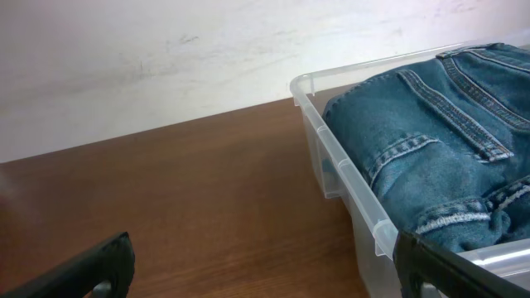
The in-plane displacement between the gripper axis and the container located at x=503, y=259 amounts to 0.101m to the right and 0.019m down.
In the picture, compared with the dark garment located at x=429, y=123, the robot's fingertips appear lower.
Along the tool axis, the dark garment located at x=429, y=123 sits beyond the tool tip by 0.139m.
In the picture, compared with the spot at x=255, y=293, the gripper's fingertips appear higher.
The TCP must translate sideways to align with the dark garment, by 0.136m to the right.
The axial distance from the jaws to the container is 0.010m.
